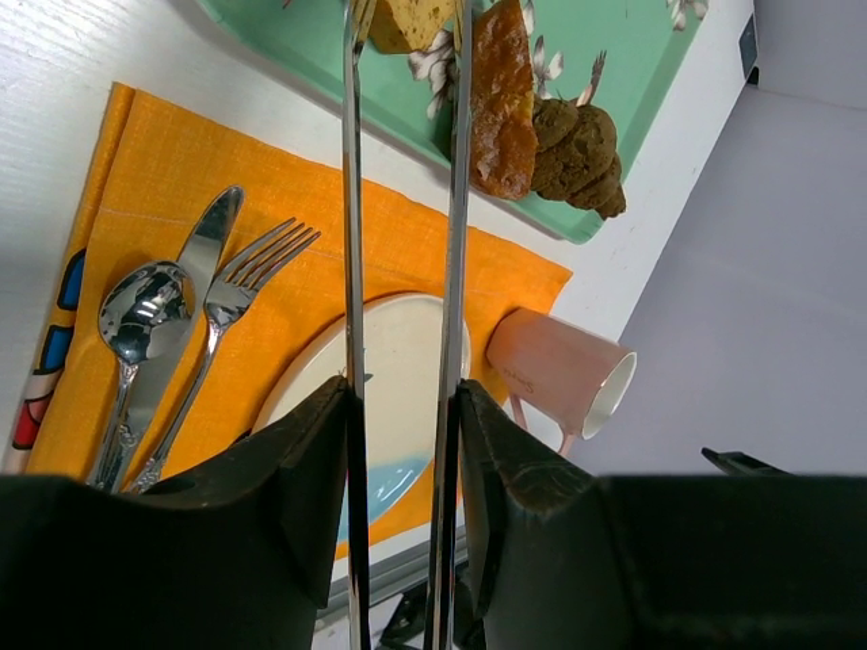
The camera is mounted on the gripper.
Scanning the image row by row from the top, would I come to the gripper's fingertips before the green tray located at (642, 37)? No.
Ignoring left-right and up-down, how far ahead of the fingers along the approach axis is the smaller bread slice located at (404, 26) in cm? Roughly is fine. 17cm.
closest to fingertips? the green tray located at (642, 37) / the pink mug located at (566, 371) The pink mug.
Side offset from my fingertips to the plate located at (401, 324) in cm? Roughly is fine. 1cm left.
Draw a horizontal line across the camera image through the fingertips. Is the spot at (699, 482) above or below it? Below.
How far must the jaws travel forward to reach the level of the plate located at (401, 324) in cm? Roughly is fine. 15cm.
